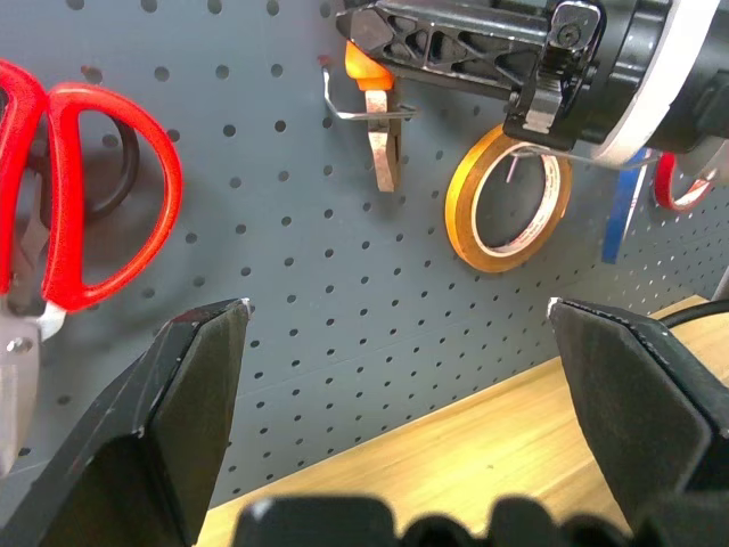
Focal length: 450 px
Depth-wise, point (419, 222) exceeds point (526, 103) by 0.12 m.
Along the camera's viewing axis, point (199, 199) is 0.20 m out.
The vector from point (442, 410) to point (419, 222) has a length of 0.18 m.
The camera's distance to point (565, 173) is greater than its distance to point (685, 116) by 0.16 m.
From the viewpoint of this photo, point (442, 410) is 0.38 m away.
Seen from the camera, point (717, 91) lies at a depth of 0.12 m.
